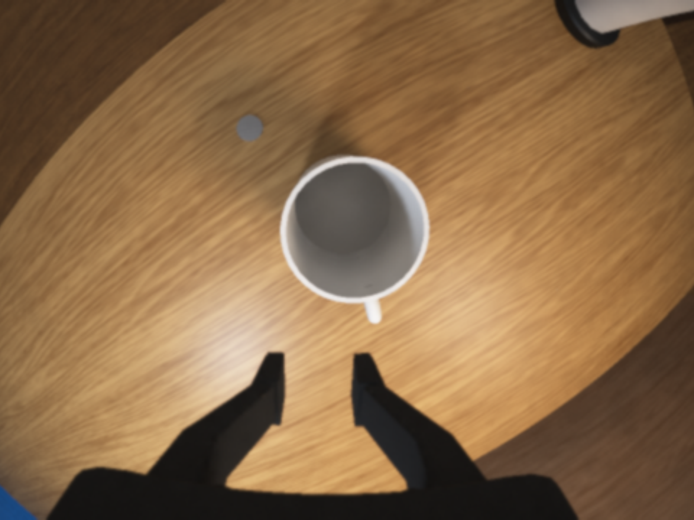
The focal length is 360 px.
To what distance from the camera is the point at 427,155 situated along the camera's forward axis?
30.9 centimetres

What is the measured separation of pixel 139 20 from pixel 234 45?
111.7 cm

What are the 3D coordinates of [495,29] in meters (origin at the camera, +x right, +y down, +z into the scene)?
(0.148, -0.219, 0.277)

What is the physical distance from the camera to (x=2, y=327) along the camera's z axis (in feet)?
1.049

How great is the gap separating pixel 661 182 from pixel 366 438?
19.91 inches

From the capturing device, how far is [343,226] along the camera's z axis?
318 mm

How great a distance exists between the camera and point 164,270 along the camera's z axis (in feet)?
1.048

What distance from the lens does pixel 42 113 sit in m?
0.959

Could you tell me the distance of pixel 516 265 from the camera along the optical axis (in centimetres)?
35.0

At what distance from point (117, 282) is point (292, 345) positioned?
0.197 metres

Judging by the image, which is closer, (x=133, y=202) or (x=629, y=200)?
(x=133, y=202)

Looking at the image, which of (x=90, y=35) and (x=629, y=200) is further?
(x=90, y=35)

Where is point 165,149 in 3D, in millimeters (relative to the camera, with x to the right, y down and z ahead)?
(-163, -102, 286)

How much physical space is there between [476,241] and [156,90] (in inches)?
13.19

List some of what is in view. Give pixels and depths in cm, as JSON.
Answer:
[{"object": "mug", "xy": [354, 230], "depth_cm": 32.0}, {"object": "coin", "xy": [249, 127], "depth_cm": 28.7}]

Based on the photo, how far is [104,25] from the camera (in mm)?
898

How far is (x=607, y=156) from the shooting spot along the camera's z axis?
12.71 inches
